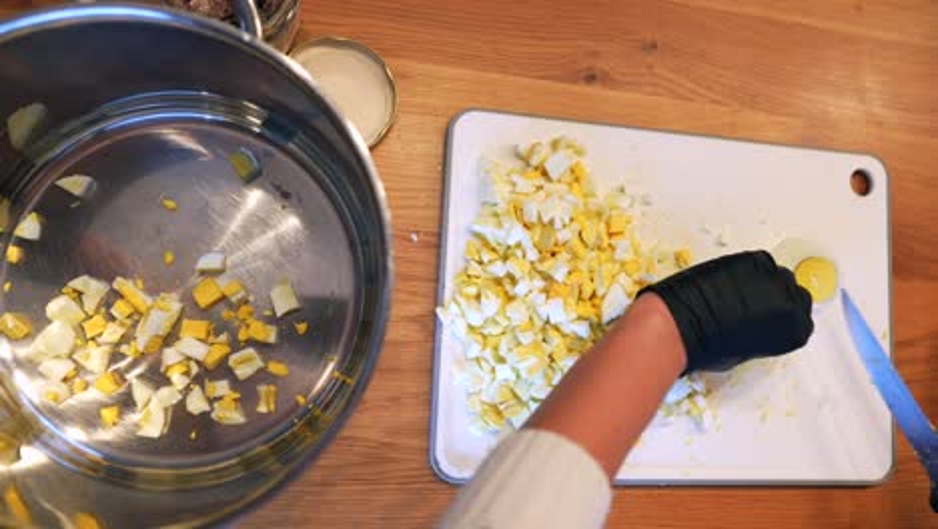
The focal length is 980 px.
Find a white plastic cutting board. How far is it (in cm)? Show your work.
Location: (760, 211)
Endpoints: (447, 143), (888, 415)
Apparent span = √((888 − 447)² + (415 − 143)²) = 518 px
Real span ≈ 41.0 cm
Depth = focal length × real span ÷ apparent span = 980 × 41.0 ÷ 518 = 77.6 cm
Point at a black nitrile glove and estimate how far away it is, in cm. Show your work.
Location: (736, 311)
Endpoints: (640, 295), (810, 313)
Apparent span = √((810 − 640)² + (313 − 295)²) = 171 px
Real span ≈ 12.5 cm
Depth = focal length × real span ÷ apparent span = 980 × 12.5 ÷ 171 = 71.6 cm
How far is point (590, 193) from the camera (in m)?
0.740
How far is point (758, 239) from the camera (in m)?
0.785
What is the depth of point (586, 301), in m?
0.721
